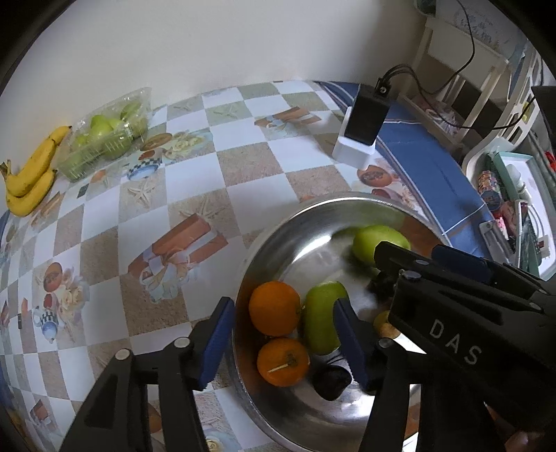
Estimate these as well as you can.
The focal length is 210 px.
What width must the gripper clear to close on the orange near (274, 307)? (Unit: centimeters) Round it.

4 cm

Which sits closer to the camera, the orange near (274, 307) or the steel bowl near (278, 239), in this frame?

the orange

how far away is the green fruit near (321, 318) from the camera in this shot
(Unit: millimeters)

137 mm

